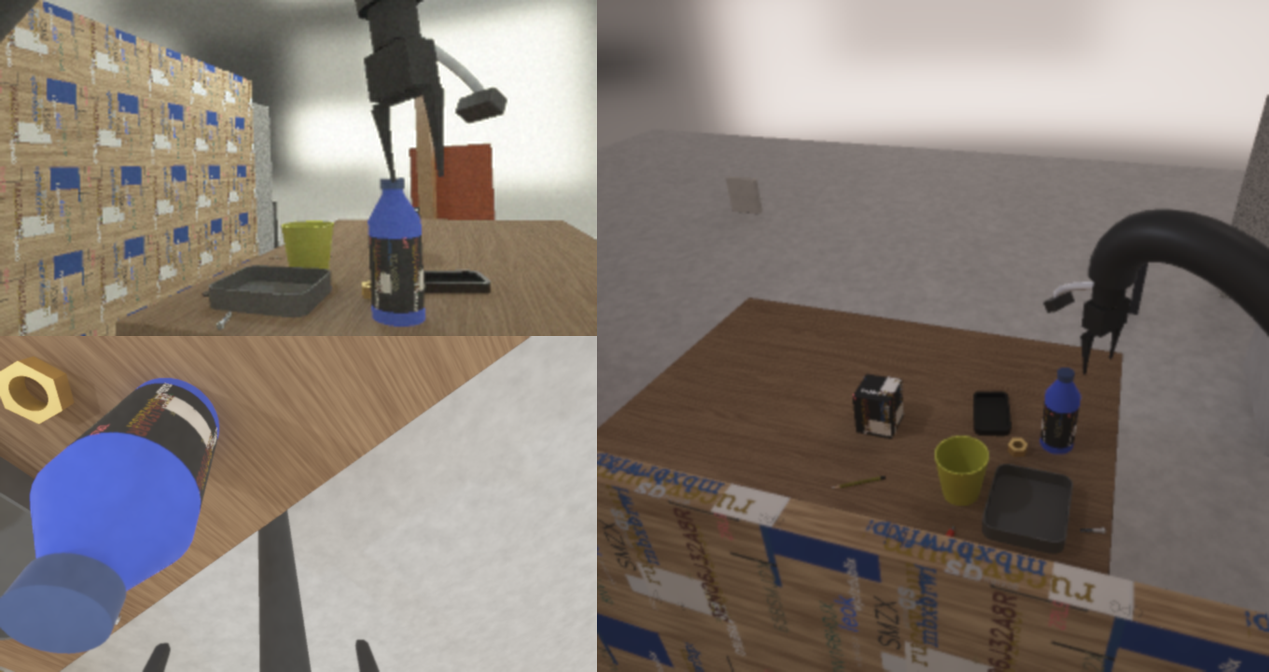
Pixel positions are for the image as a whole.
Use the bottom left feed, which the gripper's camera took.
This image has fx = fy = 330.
how far left-right is the bottle at (111,515) relative to the hand
(Unit: centimeters)
Left: 5.0cm
Would the hand remain short of the nut at (24,400) following a 35cm forward move along its axis? (Y/N)
N
Could you tell me how far to the left or right the nut at (24,400) is from the fingers in centimeters?
Left: 15.7cm
